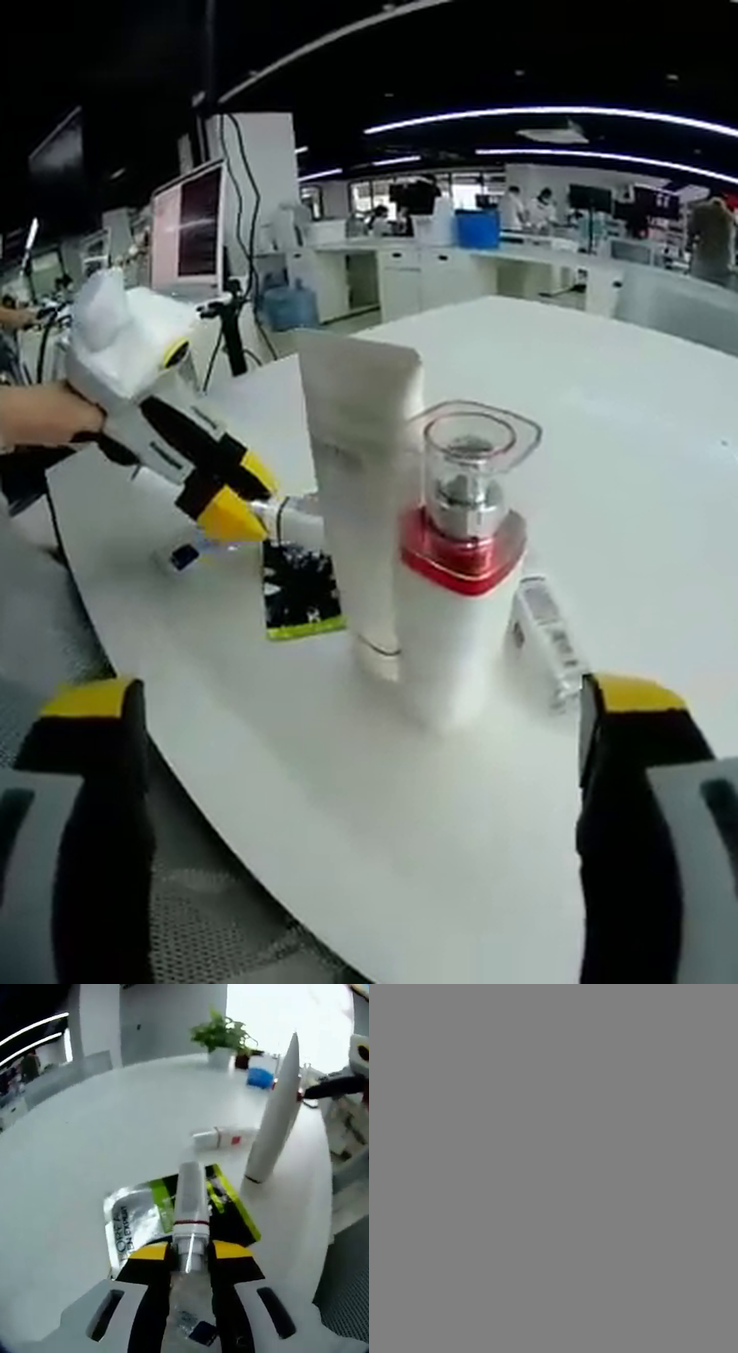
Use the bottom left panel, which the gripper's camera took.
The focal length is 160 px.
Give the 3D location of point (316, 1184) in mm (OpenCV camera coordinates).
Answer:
(218, 25, 204)

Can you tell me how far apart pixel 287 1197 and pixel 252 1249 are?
9.6 cm

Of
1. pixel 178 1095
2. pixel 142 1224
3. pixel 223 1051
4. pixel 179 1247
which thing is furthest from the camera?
pixel 223 1051

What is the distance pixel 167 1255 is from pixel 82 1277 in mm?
113

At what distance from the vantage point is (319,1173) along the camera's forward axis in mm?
223

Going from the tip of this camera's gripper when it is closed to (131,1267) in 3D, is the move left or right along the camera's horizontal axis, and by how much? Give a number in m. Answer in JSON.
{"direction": "left", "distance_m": 0.026}

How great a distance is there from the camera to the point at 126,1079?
1.944ft

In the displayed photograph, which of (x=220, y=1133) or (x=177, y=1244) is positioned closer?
(x=177, y=1244)

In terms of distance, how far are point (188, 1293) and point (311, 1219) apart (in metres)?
0.181

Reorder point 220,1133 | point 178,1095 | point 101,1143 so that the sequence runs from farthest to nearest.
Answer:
1. point 178,1095
2. point 101,1143
3. point 220,1133

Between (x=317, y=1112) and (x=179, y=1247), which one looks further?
(x=317, y=1112)

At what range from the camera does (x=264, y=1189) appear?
200 mm

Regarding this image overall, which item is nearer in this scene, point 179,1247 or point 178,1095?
point 179,1247

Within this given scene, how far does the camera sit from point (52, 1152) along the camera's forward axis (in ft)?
0.846

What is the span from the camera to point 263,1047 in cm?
146.9

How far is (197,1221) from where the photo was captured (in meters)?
0.123

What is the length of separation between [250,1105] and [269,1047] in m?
1.930

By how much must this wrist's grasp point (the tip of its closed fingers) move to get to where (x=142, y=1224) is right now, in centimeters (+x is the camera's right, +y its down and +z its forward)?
(-4.2, 0.6, 4.1)

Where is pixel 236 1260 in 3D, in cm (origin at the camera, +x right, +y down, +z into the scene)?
(2.9, 5.0, 7.6)

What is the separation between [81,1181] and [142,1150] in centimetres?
10.7

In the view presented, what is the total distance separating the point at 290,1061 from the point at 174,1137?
223 mm

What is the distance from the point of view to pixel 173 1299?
0.111 meters

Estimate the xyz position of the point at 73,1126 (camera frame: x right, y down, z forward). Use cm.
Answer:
(-27.1, -10.5, 32.6)

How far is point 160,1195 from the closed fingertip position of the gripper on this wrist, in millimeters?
75

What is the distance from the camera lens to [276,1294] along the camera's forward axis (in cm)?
4.4

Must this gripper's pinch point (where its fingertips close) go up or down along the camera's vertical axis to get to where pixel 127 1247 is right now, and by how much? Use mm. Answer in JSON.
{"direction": "down", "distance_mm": 26}

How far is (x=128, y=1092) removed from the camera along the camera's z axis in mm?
467
